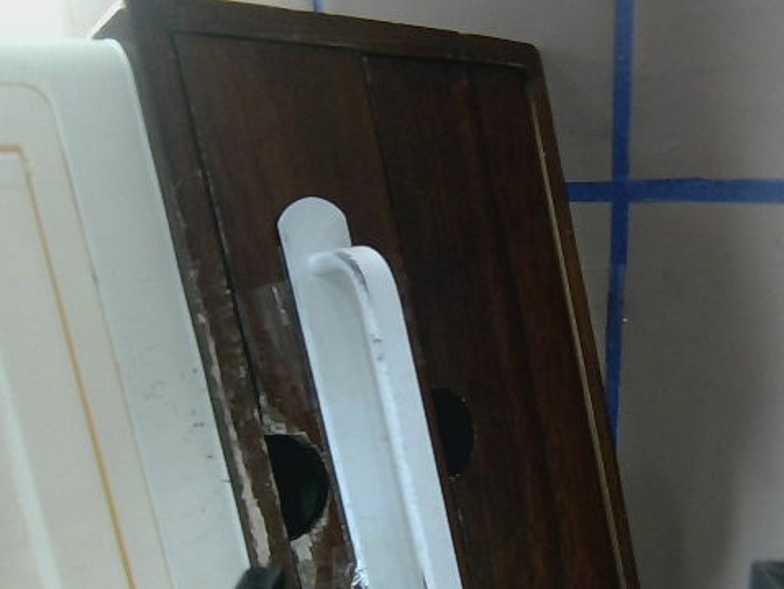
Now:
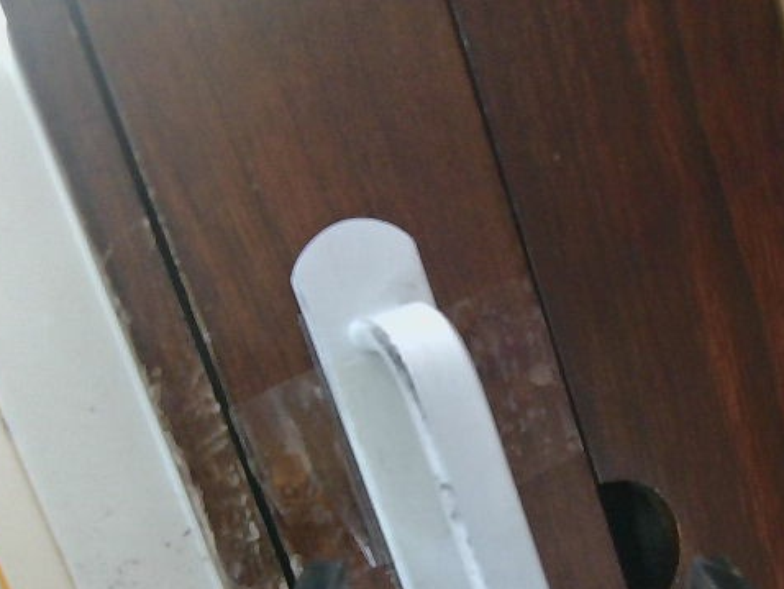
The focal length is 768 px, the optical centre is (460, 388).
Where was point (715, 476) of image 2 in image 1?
[495, 398]
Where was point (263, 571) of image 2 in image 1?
[245, 399]
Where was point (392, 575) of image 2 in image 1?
[318, 416]
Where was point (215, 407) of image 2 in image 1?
[227, 291]
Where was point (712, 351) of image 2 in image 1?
[495, 323]
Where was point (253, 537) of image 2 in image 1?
[242, 375]
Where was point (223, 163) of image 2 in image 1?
[245, 149]
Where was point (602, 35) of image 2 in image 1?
[446, 130]
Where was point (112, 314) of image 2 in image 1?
[169, 222]
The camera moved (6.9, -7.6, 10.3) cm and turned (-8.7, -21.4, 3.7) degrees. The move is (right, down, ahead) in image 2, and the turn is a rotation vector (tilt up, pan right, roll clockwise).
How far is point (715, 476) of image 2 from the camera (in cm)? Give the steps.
Match in image 1: (495, 398)
Lens distortion: small
Corrected for the turn = (495, 398) rotated by (8.7, 21.4, -3.7) degrees = (801, 262)
Parallax in y = 262 - 476 = -214 px
Pixels from centre = 262 - 388 = -126 px
Depth = (focal length × move down - pixels from centre × move ahead) / parallax = (768 × (-7.6) - (-126) × 10.3) / (-214) = (-5836.8 - (-1297.8)) / (-214) = -4539 / (-214) = 21.2 cm
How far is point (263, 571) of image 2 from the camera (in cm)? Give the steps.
Match in image 1: (245, 399)
Lens distortion: small
Corrected for the turn = (245, 399) rotated by (8.7, 21.4, -3.7) degrees = (535, 286)
Parallax in y = 286 - 571 = -285 px
Pixels from centre = 286 - 388 = -102 px
Depth = (focal length × move down - pixels from centre × move ahead) / parallax = (768 × (-7.6) - (-102) × 10.3) / (-285) = (-5836.8 - (-1050.6)) / (-285) = -4786.2 / (-285) = 16.8 cm
